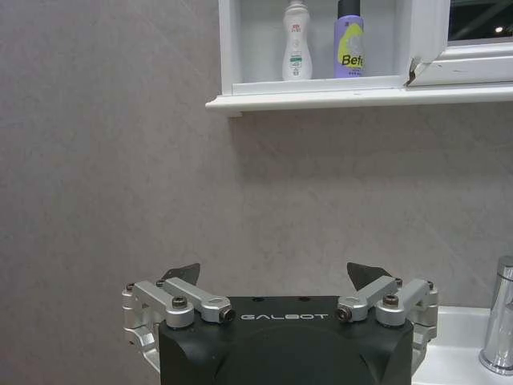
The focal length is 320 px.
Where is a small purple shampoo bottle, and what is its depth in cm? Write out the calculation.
Pixel: (348, 47)
Endpoints: (334, 38), (362, 38)
Size in pixels = 362 − 334 = 28 px
Real size ≈ 4.2 cm
Depth = focal length × real size ÷ size in pixels = 320 × 4.2 ÷ 28 = 48.0 cm
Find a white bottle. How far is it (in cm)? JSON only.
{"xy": [296, 68], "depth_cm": 50.9}
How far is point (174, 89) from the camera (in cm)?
61.2
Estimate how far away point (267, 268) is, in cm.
64.2
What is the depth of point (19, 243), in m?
0.72
